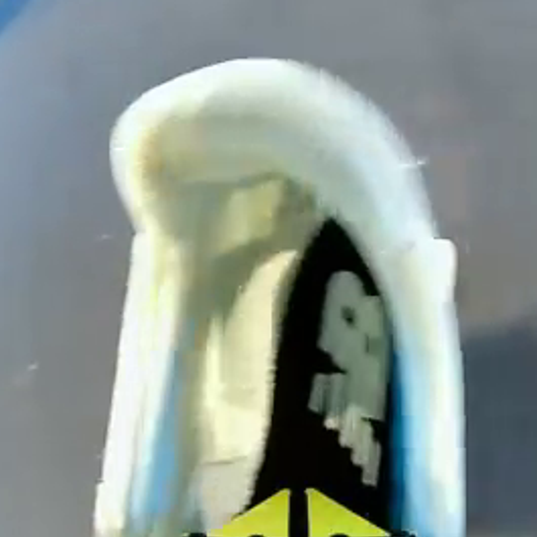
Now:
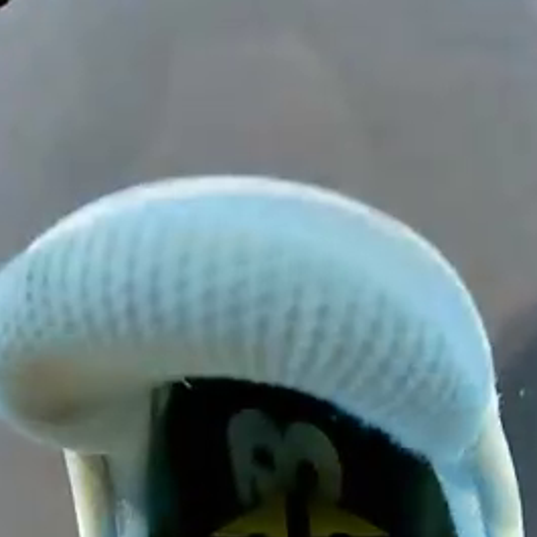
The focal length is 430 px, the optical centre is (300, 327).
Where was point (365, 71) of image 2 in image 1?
[462, 33]
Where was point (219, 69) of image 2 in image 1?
[335, 9]
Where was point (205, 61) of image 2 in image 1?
[323, 0]
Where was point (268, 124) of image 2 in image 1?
[371, 60]
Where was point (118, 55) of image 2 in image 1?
out of view
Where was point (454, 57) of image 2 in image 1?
out of view
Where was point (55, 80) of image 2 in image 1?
out of view
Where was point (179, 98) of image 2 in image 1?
[295, 26]
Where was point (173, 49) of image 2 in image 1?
out of view
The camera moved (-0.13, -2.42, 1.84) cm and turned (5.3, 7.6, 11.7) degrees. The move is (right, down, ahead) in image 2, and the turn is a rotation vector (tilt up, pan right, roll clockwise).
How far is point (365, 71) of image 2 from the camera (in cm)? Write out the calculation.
Same point in image 1: (462, 33)
Lens distortion: too large to triangulate
Depth ≈ 15.1 cm
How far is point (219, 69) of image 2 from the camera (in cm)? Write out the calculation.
Same point in image 1: (335, 9)
Lens distortion: too large to triangulate
Depth ≈ 15.3 cm
